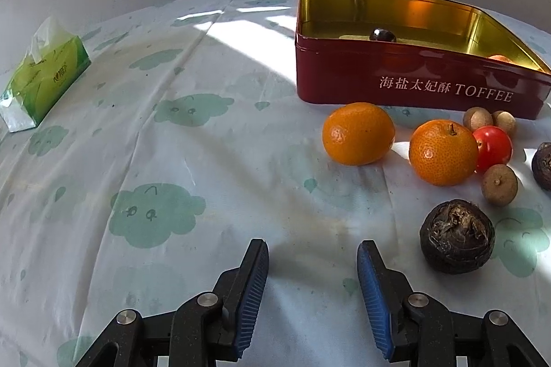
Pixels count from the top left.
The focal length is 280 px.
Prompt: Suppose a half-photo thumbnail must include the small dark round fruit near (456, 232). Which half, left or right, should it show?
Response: right

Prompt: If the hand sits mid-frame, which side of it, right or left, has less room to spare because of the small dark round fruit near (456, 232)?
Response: right

